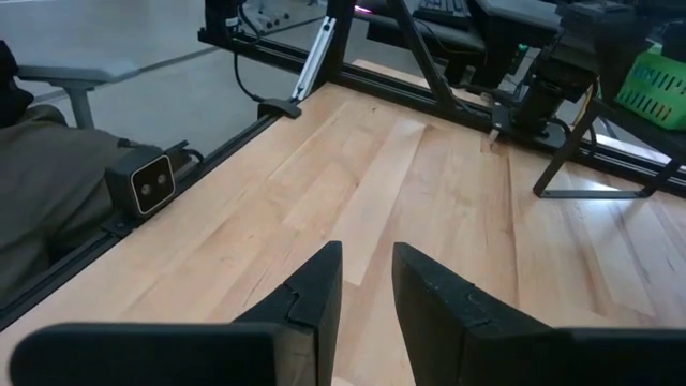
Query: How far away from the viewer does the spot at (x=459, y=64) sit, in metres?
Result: About 0.889 m from the camera.
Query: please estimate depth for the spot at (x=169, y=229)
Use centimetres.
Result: 30.7 cm.
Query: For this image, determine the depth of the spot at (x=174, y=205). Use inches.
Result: It's 13.0 in away.
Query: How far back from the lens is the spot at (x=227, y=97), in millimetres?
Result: About 2295 mm.
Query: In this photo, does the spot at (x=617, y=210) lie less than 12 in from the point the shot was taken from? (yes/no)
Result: No
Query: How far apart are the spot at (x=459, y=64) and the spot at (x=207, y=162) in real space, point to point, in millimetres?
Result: Looks like 738 mm.
